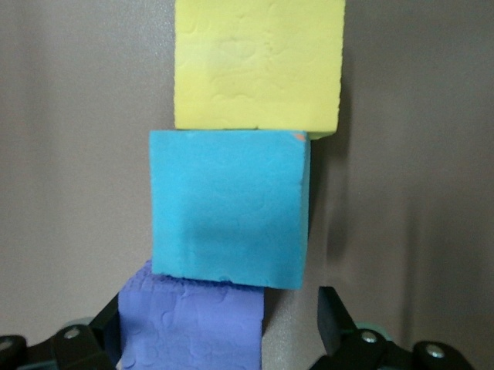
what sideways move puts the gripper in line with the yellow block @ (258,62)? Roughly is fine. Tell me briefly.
Maybe 14 millimetres to the right.
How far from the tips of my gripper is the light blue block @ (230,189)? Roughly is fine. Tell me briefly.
About 81 millimetres straight-line.
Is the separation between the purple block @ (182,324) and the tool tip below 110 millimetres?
yes
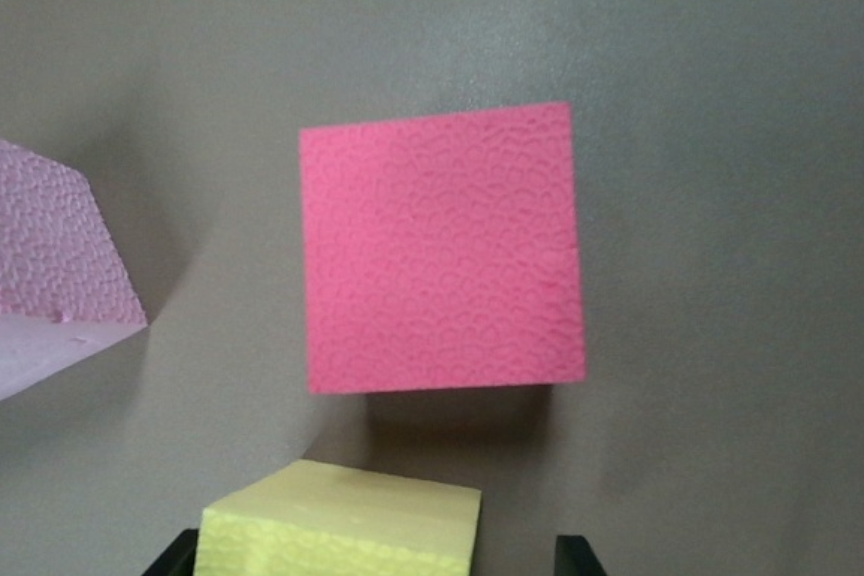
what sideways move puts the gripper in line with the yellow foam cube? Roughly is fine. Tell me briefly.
Maybe 8 millimetres to the left.
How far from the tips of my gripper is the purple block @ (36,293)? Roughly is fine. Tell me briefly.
About 119 millimetres straight-line.
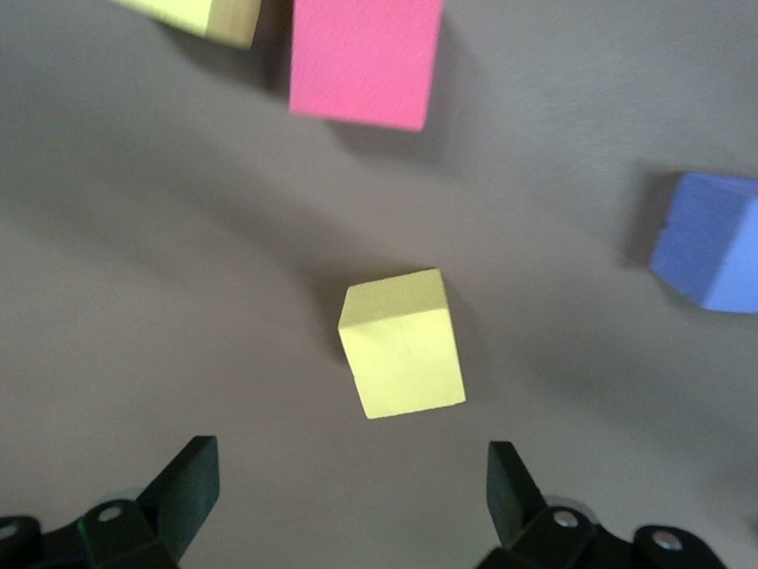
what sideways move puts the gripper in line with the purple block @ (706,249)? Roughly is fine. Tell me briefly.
Maybe 180 millimetres to the right.
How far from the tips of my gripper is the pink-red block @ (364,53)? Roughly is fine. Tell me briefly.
About 163 millimetres straight-line.
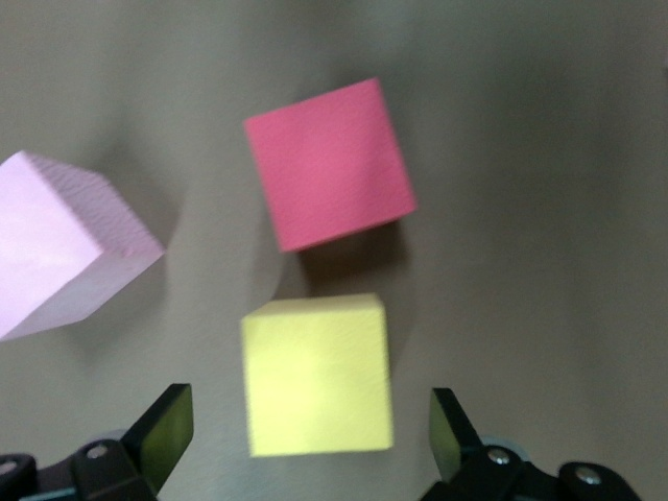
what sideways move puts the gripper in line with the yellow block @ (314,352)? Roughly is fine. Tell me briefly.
Maybe 1 millimetre to the right.
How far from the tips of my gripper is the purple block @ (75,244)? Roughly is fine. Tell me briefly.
About 124 millimetres straight-line.
